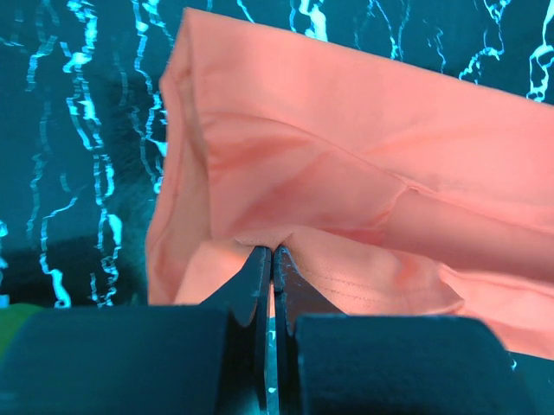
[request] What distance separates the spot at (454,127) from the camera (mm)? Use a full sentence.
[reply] Relative to the camera, the spot at (454,127) sits at a depth of 280 mm.
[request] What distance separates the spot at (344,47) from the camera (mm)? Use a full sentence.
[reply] Relative to the camera, the spot at (344,47) sits at a depth of 268 mm.
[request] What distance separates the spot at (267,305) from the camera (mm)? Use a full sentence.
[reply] Relative to the camera, the spot at (267,305) sits at a depth of 83 mm.
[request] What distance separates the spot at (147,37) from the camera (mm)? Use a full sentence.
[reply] Relative to the camera, the spot at (147,37) sits at a depth of 268 mm.
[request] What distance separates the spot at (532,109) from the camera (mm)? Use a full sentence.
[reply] Relative to the camera, the spot at (532,109) sits at a depth of 277 mm.
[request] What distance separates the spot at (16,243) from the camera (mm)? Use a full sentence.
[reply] Relative to the camera, the spot at (16,243) sits at a depth of 290 mm.
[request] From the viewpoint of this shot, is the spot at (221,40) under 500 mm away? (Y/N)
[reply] Y
